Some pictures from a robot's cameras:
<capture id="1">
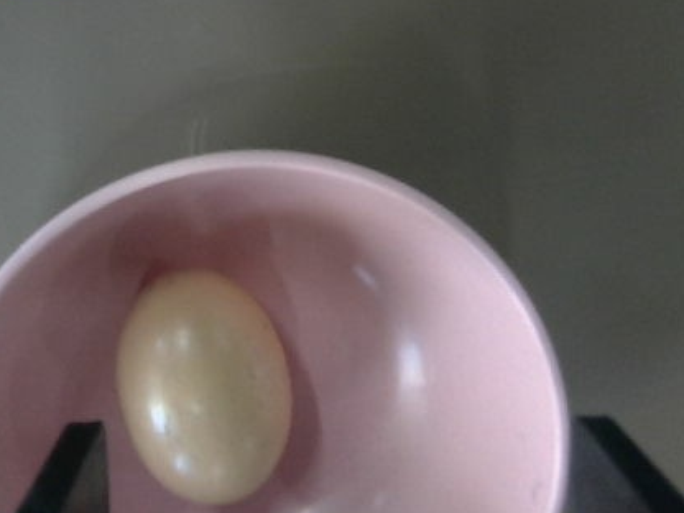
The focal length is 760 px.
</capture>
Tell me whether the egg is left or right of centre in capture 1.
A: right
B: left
B
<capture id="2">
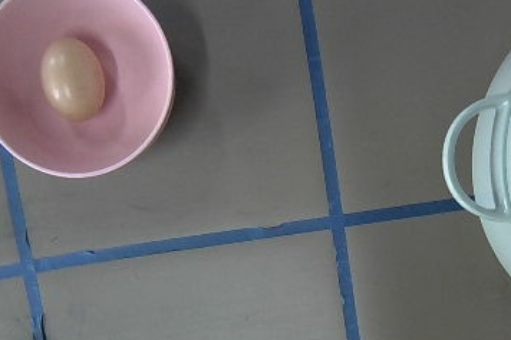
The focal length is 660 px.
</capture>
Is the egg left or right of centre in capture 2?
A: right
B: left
B
